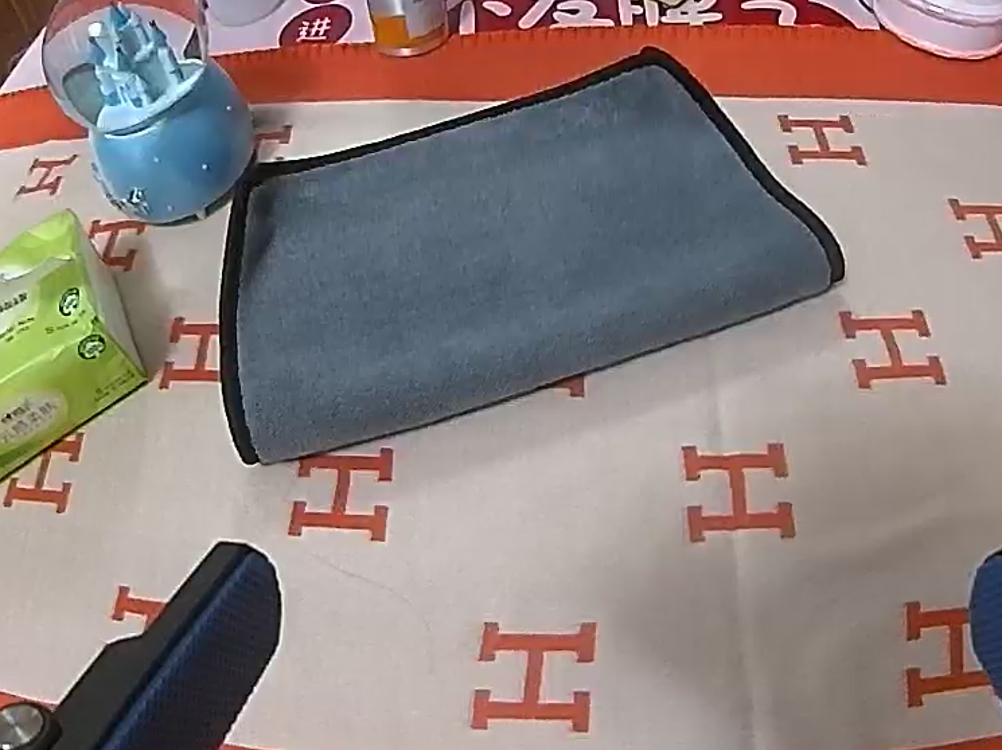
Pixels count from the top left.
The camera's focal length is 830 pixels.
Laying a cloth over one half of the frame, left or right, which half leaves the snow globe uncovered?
Right.
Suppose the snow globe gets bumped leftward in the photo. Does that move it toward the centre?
No.
